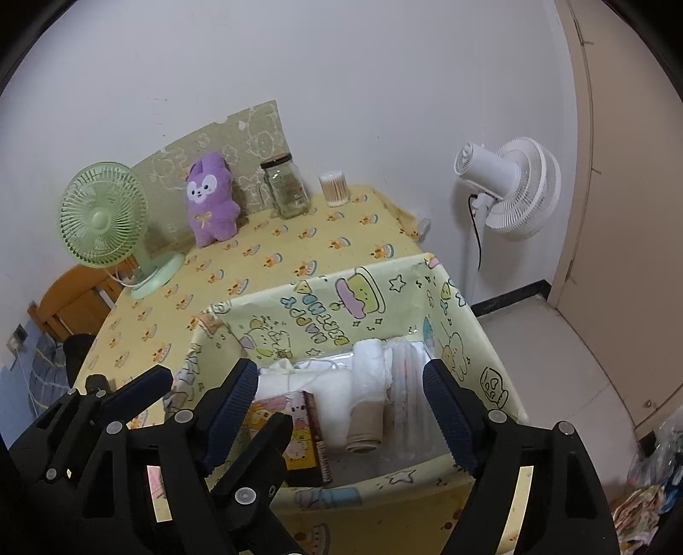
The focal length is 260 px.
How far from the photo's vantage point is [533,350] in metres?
0.919

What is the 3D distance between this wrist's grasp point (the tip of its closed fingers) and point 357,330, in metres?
0.099

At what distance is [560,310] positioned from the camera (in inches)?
38.47

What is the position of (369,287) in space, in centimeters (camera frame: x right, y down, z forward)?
(2.4, -0.5, 20.4)

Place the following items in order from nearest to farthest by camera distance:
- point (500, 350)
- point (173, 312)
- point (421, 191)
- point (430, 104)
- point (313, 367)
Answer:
point (313, 367), point (173, 312), point (430, 104), point (421, 191), point (500, 350)

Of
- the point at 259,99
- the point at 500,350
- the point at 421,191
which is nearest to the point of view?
the point at 259,99

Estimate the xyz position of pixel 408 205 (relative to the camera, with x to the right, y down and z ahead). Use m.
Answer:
(0.204, -0.263, 0.729)

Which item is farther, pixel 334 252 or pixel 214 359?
pixel 334 252

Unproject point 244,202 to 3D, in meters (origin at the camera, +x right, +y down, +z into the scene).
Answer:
(-0.257, -0.249, 0.652)

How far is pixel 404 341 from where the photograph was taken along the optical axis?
8.94 inches

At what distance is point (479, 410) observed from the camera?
76 millimetres

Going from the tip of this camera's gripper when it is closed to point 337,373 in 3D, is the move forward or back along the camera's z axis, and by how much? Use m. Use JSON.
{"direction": "forward", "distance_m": 0.086}

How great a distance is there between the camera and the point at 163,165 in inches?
20.91

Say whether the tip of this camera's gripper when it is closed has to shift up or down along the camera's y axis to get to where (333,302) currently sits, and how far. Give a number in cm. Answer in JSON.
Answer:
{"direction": "up", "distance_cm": 3.0}

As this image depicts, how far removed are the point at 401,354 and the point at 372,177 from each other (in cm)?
58.2

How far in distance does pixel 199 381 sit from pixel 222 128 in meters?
0.623

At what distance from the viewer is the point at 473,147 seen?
0.482 metres

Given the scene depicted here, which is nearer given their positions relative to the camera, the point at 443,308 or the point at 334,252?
the point at 443,308

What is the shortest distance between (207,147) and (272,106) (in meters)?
0.197

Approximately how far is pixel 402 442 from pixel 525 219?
565 mm

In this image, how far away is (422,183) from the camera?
0.691 metres

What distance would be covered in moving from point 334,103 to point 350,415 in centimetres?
65.6

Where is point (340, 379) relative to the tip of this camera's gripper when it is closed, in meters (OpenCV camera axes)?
(0.000, 0.033, 0.080)

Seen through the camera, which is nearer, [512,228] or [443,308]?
[443,308]

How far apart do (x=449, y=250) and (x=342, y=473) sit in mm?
837

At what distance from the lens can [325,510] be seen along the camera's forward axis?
83mm

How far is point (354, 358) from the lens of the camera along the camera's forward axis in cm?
21.3
